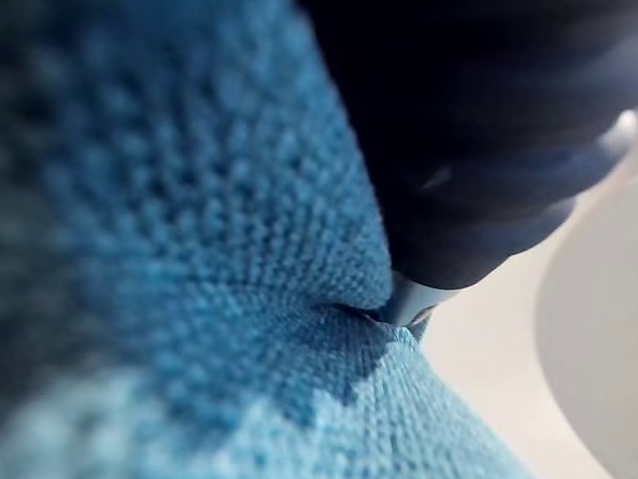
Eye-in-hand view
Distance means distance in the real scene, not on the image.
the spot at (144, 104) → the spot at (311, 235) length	3.7 cm
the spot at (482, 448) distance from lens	6.8 cm
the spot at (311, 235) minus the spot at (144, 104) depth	2.4 cm
